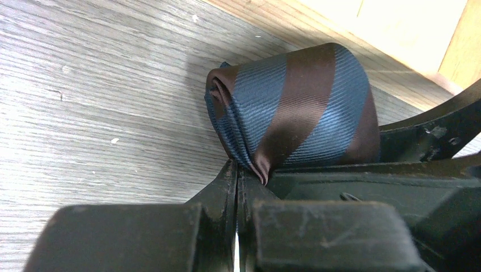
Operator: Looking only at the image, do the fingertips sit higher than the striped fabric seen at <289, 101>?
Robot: No.
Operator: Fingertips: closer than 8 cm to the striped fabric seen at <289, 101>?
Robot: Yes.
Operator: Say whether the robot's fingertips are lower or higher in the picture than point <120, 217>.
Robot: Higher.
